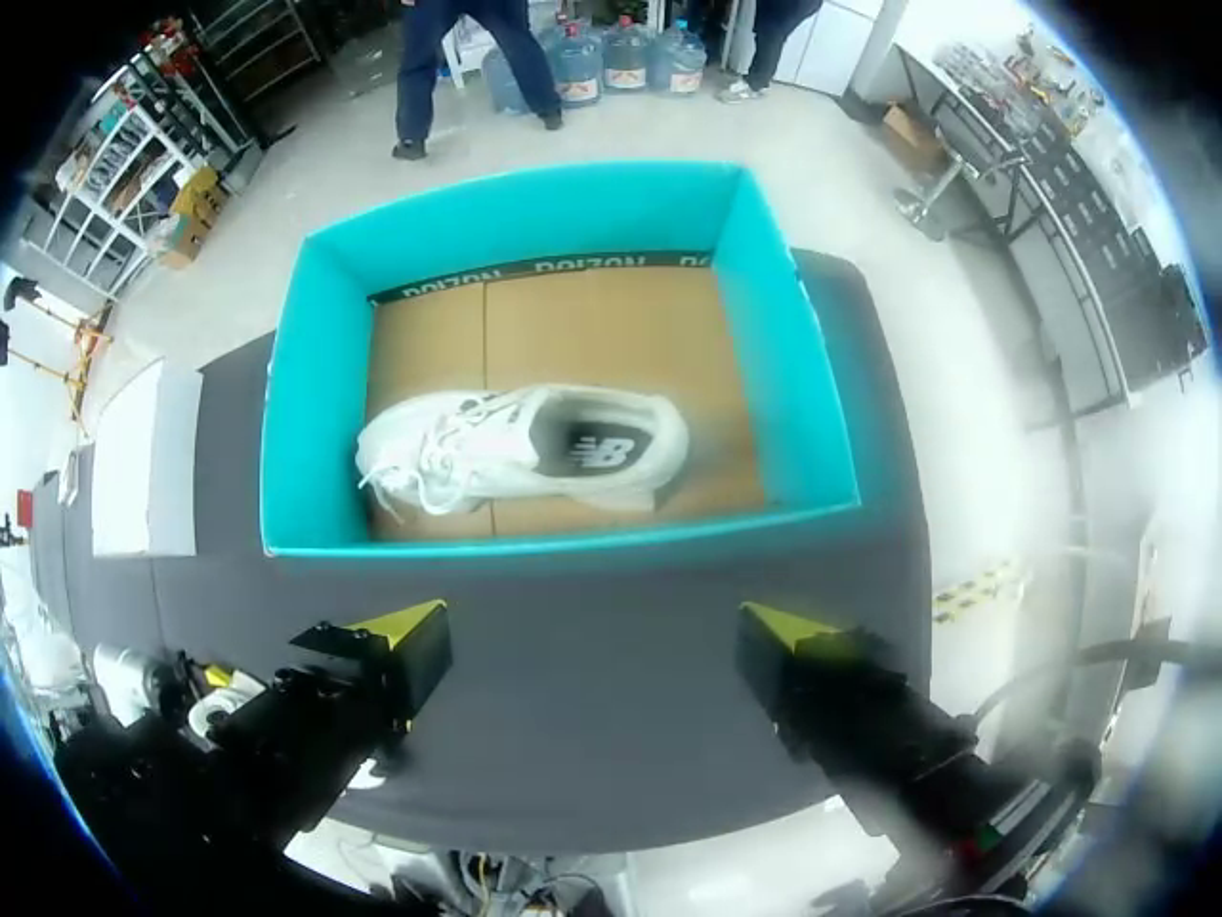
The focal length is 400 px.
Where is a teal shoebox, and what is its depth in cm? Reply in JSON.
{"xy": [566, 218], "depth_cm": 31.8}
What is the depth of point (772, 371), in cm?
31.0
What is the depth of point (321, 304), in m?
0.29
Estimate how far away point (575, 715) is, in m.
0.34
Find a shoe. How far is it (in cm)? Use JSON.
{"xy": [443, 453], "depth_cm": 27.9}
